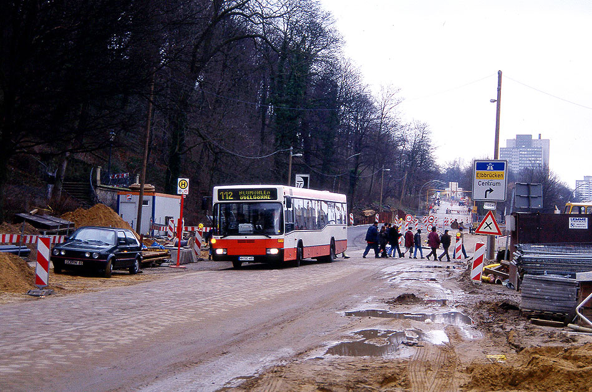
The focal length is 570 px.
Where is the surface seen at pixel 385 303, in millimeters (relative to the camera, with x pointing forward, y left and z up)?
(12734, -2005, -2409)

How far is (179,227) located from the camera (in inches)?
896

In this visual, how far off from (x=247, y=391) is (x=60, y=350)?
9.69 ft

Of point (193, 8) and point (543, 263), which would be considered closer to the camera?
point (543, 263)

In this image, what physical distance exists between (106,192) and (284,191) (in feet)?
78.1

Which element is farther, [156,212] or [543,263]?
[156,212]

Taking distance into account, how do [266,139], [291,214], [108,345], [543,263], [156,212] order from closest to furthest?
1. [108,345]
2. [543,263]
3. [291,214]
4. [156,212]
5. [266,139]

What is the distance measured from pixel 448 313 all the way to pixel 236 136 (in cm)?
3254

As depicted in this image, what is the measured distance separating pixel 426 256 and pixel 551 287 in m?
27.4

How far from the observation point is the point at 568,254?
40.2 feet

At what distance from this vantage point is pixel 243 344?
8.01 metres

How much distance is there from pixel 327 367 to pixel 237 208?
15.2m

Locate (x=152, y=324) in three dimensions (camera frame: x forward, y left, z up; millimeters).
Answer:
(9281, 2334, -2091)

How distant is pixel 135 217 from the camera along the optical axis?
35000 mm

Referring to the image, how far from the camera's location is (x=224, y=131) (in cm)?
4078

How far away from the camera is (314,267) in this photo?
23859 mm

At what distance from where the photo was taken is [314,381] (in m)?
5.96

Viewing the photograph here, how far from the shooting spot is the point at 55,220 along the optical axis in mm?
25969

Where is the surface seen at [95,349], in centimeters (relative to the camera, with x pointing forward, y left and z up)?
(735, 258, -198)

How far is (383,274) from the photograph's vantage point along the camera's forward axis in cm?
2095

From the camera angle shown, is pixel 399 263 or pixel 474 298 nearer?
pixel 474 298

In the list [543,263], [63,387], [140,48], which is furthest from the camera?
[140,48]

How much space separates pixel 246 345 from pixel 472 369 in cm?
304
